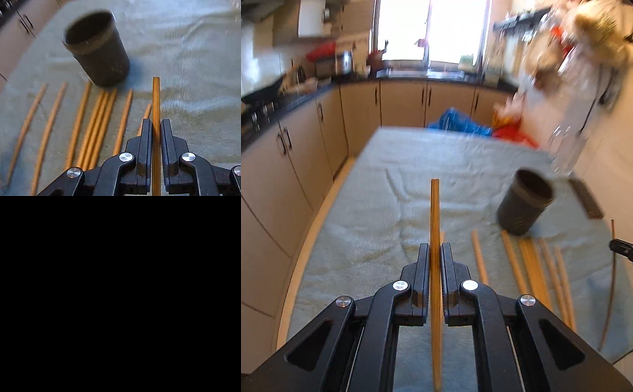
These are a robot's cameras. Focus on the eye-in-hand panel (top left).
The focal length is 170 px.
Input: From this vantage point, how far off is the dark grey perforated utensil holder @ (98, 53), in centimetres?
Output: The camera is 21.7 centimetres from the dark grey perforated utensil holder @ (98, 53).
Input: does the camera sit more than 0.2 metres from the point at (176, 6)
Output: Yes.
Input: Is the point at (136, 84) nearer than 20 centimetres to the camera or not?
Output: No.
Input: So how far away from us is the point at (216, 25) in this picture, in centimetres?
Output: Around 27.2 centimetres.
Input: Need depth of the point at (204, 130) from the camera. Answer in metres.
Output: 0.192 metres from the camera.
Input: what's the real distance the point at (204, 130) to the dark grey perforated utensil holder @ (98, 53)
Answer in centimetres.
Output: Close to 17.1 centimetres.
